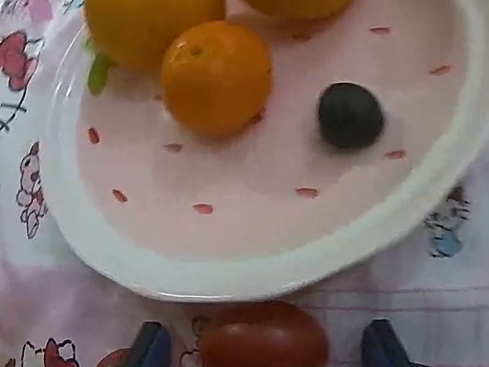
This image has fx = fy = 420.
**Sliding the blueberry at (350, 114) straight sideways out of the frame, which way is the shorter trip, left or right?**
right

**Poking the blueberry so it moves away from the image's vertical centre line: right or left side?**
left

